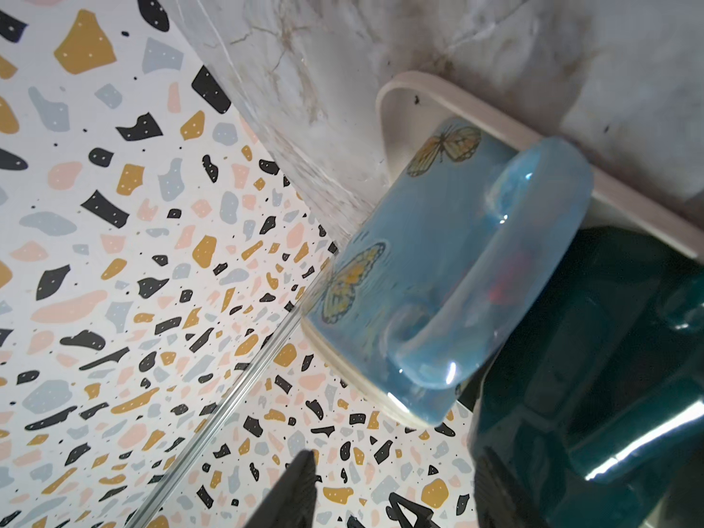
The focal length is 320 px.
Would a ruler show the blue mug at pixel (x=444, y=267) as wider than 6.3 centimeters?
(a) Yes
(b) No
a
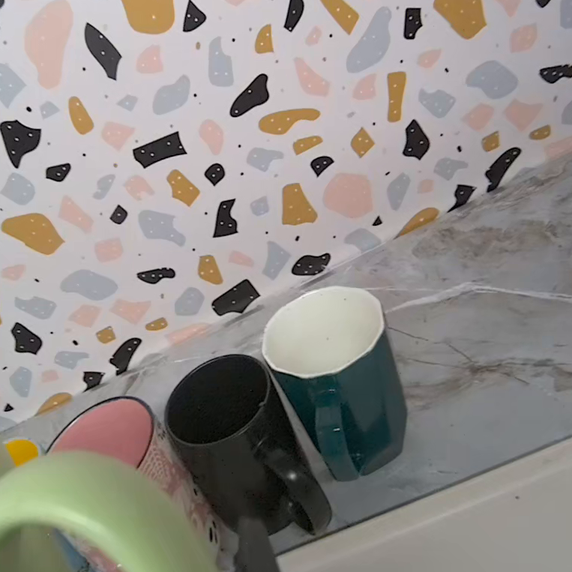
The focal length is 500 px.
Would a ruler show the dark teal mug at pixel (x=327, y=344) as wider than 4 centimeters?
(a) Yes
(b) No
a
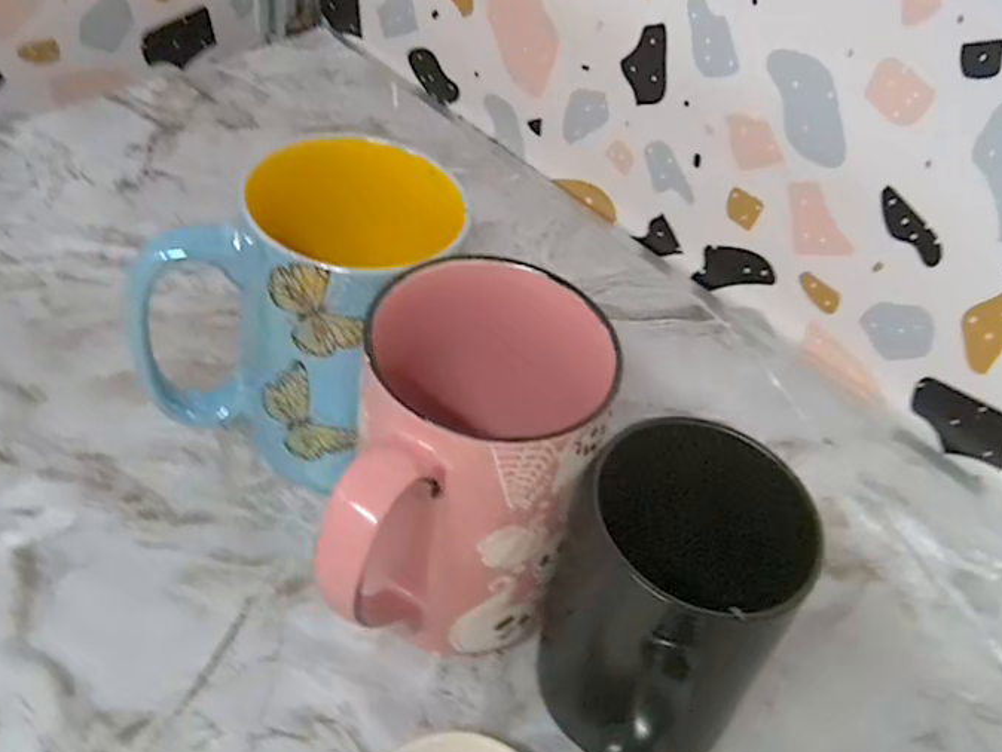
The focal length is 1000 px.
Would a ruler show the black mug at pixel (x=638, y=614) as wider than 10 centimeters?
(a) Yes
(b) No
b
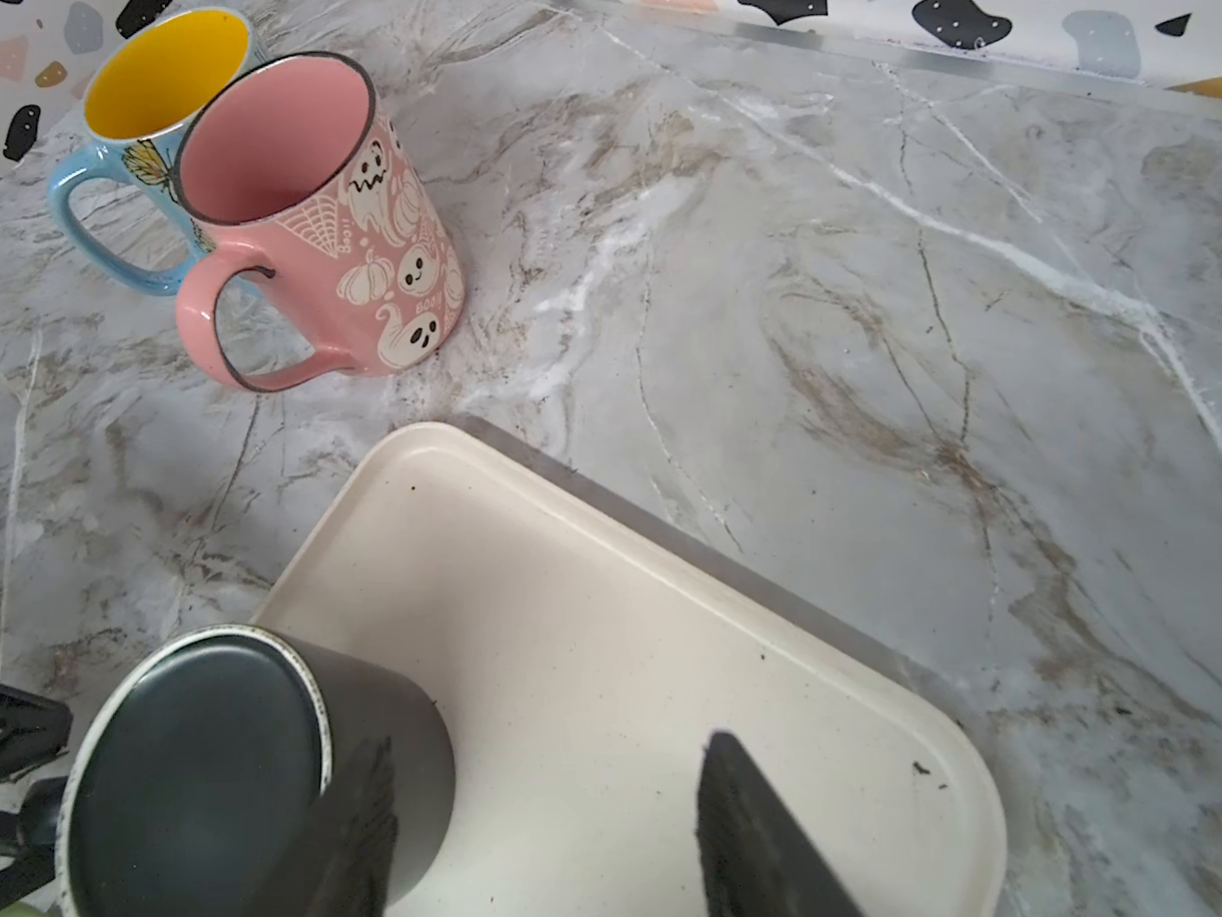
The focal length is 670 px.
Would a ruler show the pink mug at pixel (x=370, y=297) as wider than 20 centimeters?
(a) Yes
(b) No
b
